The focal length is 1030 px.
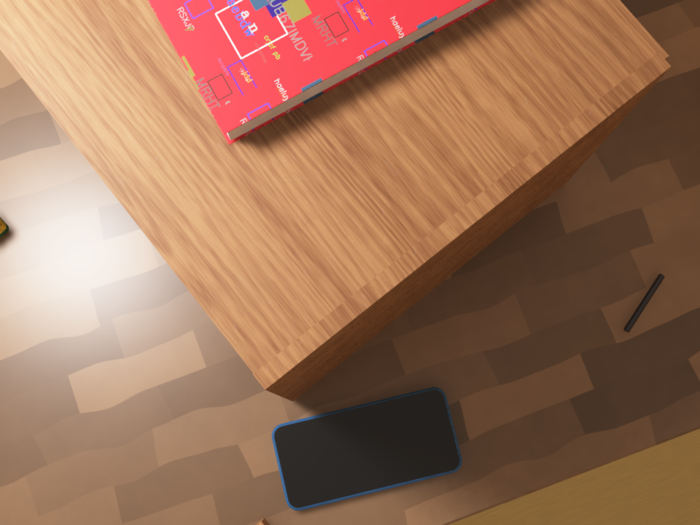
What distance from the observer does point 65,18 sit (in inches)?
23.60

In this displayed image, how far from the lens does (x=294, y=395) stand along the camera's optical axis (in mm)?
799

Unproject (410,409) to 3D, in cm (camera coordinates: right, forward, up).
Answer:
(4.9, 83.9, -11.9)

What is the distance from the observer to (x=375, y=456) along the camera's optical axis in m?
0.834

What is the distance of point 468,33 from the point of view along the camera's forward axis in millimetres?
598

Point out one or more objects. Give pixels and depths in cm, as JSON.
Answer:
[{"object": "phone", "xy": [366, 448], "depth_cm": 83.5}]

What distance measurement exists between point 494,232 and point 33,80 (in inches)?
13.83

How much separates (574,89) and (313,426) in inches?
14.65

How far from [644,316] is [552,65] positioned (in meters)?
0.334

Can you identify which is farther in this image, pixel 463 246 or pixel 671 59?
pixel 671 59

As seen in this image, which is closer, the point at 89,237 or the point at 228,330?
the point at 228,330

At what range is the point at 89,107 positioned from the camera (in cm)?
59.1

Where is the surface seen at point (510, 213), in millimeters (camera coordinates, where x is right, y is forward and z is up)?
(112, 722, 34)

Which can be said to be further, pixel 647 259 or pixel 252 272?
pixel 647 259

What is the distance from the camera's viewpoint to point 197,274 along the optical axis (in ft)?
1.890

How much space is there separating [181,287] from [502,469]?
0.304m

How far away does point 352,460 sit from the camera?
0.833 metres

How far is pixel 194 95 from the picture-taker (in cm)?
59.2
